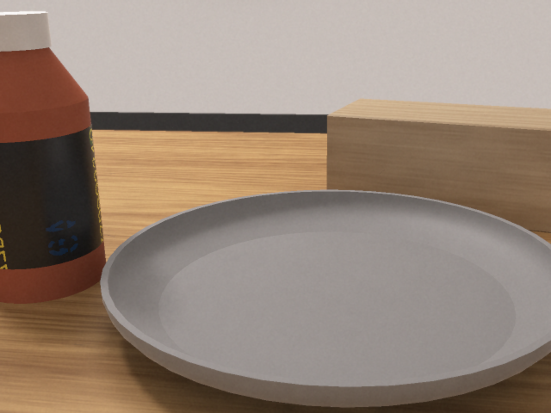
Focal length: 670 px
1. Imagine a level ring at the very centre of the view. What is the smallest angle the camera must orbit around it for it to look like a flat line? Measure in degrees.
19
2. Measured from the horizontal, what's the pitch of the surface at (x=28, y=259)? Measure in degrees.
90
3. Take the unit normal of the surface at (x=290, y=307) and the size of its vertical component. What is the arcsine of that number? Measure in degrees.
90
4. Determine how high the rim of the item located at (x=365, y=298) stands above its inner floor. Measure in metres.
0.015
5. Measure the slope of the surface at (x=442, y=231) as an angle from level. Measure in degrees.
29
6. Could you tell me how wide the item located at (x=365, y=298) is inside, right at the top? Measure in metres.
0.170
